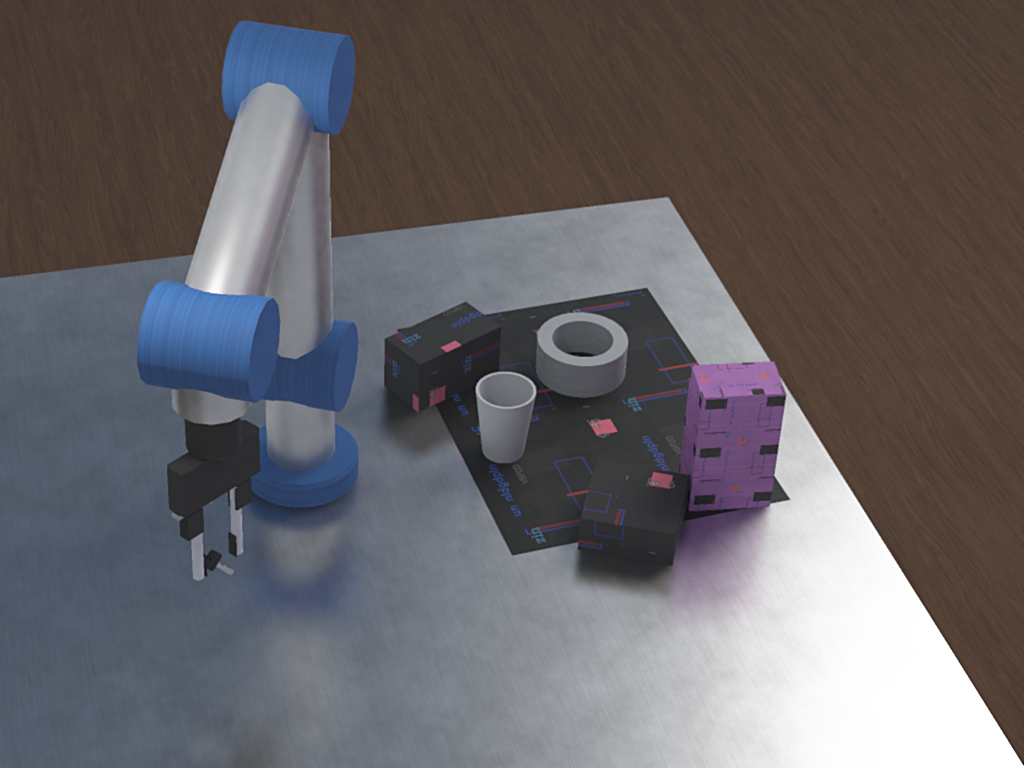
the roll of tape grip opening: 0.1 m.
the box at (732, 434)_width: 0.1 m.
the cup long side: 0.1 m.
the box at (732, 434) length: 0.2 m.
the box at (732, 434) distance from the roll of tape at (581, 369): 0.3 m.
